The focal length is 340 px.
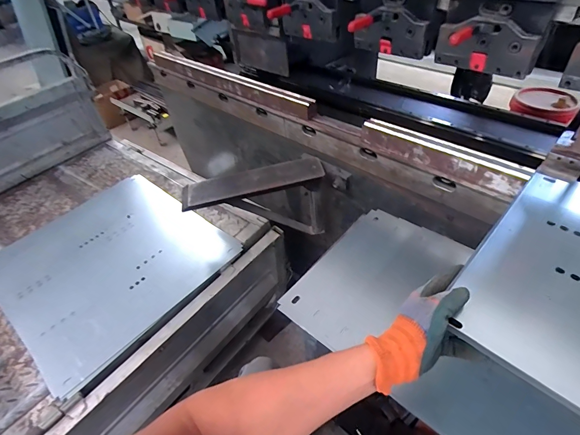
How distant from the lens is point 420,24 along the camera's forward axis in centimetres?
59.5

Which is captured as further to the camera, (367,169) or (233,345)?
(233,345)

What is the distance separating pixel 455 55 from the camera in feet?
1.902

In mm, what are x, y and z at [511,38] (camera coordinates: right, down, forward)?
(339, -274, 519)

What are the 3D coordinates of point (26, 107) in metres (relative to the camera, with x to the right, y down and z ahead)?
(-0.800, -0.335, 1.031)

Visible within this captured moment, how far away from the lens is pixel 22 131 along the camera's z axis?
3.726 feet

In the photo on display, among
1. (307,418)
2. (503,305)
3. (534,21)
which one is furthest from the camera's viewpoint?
(534,21)

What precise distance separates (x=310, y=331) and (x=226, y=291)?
38.4cm

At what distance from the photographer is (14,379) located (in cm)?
76.3

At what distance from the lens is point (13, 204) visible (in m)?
1.147

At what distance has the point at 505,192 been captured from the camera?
646 millimetres

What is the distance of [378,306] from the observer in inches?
24.17

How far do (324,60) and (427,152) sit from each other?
4.062ft

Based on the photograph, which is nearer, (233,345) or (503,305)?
(503,305)

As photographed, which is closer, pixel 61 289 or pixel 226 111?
pixel 61 289

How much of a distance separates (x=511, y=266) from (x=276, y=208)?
965 mm

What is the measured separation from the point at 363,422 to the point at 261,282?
0.548 meters

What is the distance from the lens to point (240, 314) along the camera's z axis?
1.074m

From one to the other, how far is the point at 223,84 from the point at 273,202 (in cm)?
46.5

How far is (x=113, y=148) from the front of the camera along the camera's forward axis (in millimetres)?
1330

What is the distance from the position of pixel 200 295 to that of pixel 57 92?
841mm

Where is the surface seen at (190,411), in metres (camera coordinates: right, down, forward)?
(-0.106, 0.207, 0.362)

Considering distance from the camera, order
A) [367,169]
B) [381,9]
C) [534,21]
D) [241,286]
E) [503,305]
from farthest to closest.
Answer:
[241,286] > [367,169] > [381,9] > [534,21] > [503,305]
